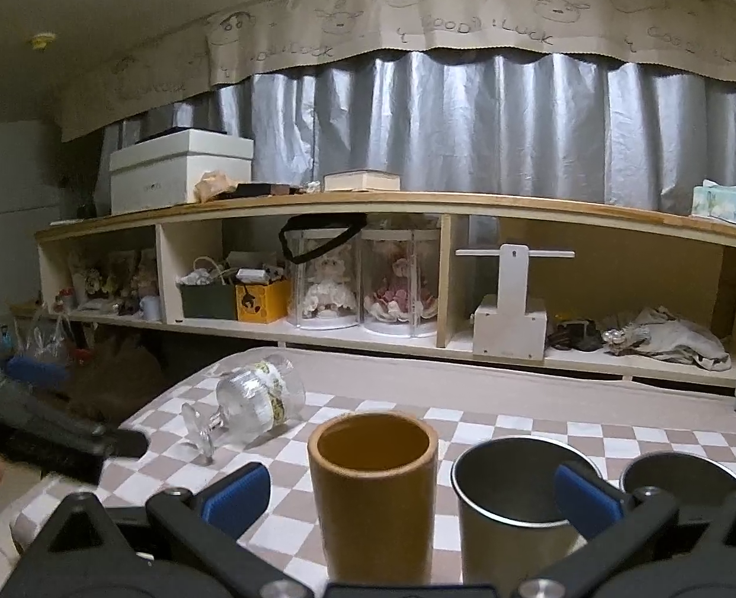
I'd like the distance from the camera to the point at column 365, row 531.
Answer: 8.1 inches
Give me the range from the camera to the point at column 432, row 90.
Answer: 40.6 inches
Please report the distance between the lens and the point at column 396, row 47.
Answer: 39.4 inches
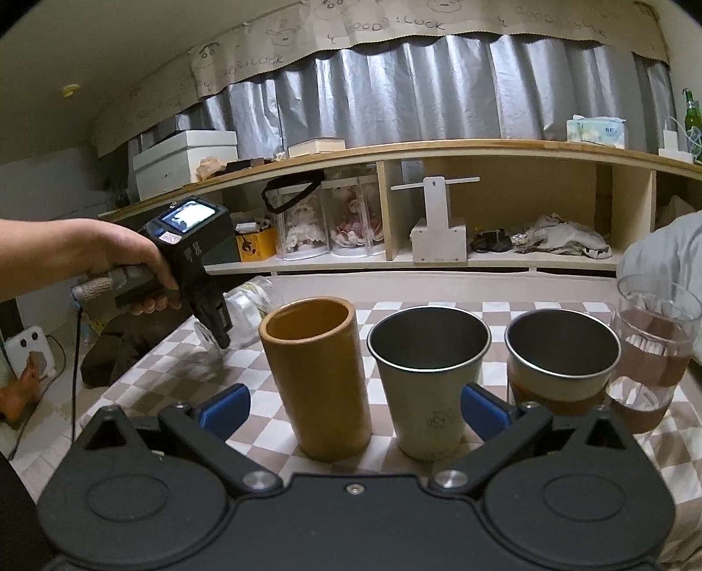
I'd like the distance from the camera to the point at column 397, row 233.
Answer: 32.3 inches
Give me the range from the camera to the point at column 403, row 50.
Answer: 32.4 inches
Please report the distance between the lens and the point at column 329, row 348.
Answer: 8.2 inches
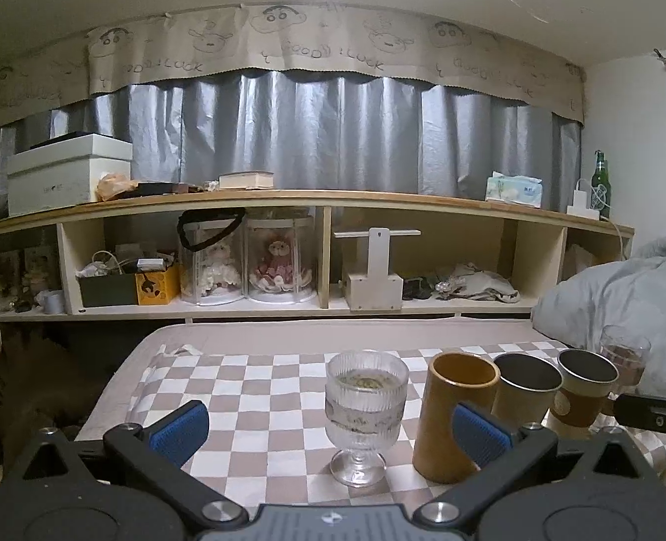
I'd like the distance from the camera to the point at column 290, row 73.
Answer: 41.6 inches
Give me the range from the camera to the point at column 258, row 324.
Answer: 33.0 inches
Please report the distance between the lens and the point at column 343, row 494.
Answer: 12.0 inches
